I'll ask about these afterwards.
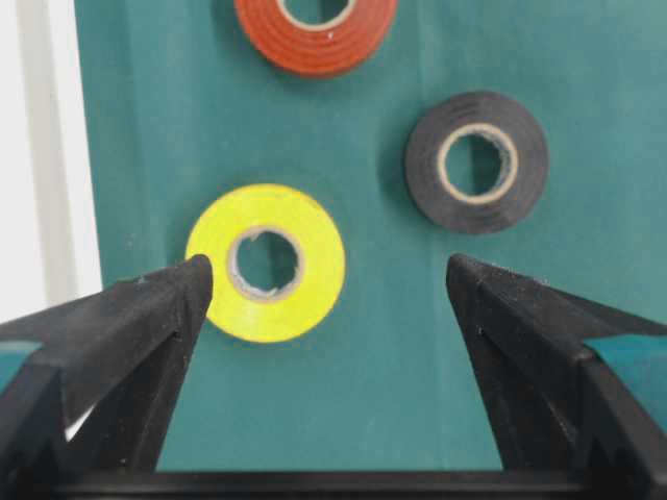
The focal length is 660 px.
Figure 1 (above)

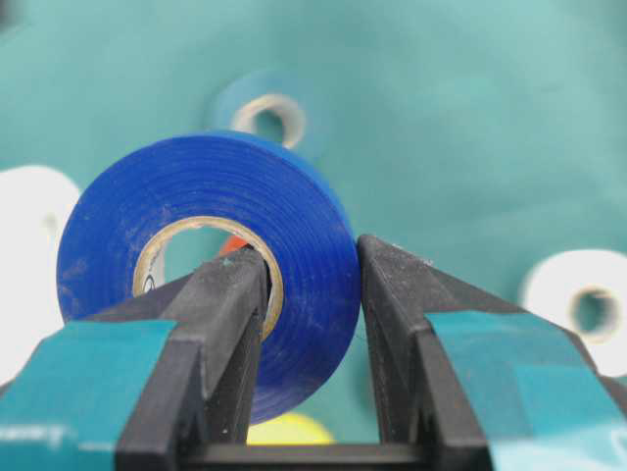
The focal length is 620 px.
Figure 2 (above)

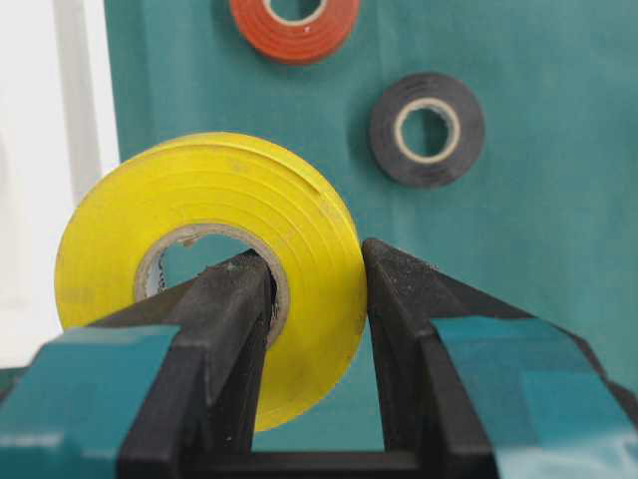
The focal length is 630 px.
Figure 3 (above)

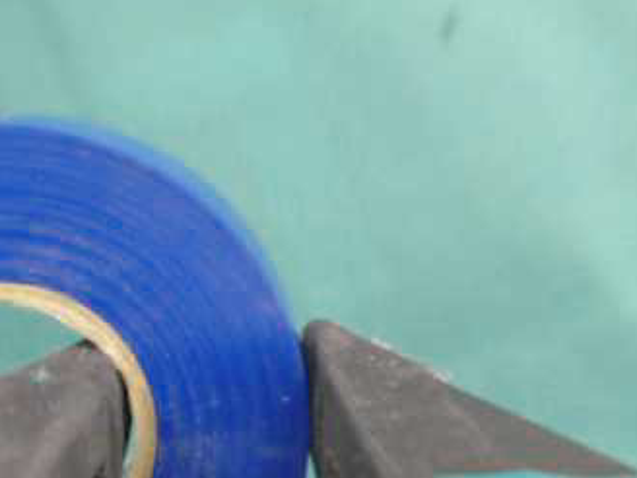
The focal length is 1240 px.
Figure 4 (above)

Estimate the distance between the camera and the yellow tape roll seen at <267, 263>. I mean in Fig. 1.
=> ~0.332m.
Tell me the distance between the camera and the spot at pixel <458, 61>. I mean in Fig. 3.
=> ~0.385m.
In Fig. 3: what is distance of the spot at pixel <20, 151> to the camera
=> ~0.385m.
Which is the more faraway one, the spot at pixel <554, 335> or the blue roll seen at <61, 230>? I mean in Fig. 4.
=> The spot at pixel <554, 335>.
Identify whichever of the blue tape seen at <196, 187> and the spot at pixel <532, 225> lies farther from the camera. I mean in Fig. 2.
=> The spot at pixel <532, 225>.
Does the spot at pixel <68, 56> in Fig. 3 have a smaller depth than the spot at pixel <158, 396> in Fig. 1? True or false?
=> False.
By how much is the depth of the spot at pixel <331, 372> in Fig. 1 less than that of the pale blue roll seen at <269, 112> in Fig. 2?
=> 0.070m.
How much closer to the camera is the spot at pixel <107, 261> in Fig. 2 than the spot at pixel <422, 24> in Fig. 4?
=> 0.147m.
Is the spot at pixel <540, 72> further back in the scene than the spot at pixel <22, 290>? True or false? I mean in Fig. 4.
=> True.
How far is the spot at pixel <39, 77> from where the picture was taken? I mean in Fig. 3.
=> ~0.383m.
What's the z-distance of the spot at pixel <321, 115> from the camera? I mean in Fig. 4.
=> ~0.288m.
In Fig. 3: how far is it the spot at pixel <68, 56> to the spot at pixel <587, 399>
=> ~0.378m.
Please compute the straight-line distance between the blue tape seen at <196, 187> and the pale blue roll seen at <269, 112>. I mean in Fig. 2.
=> ~0.275m.
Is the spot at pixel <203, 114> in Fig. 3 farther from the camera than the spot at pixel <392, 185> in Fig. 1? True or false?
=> True.
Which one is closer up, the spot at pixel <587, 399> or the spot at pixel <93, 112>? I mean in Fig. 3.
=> The spot at pixel <587, 399>.
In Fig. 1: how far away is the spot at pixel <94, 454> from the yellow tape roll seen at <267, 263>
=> ~0.211m.
